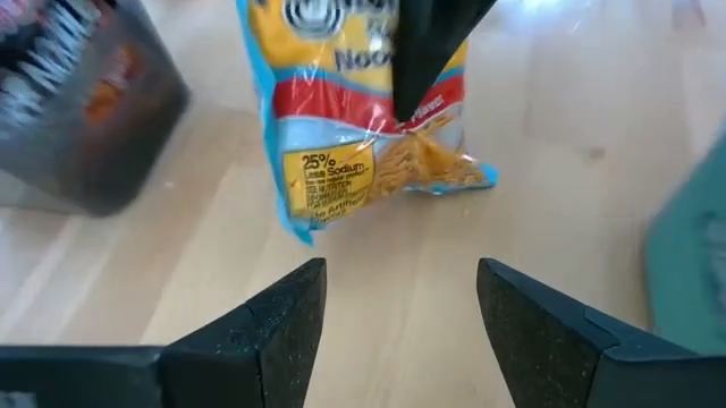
Give me the depth of the surface at x=699, y=244.
=> ~139mm
Depth of the surface at x=672, y=26 from the viewer?
=> ~265mm
Checking: how far is the surface at x=585, y=16 from my camera right now?
=> ~281mm
The surface at x=277, y=359 — depth?
=> ~67mm
What distance separates the surface at x=140, y=195 from the camera?
=> ~250mm
What's the range from the camera to the surface at x=348, y=366?
=> ~185mm
If you stretched a string from the surface at x=348, y=366 straight to the surface at x=699, y=244, how long would it be?
=> ~158mm
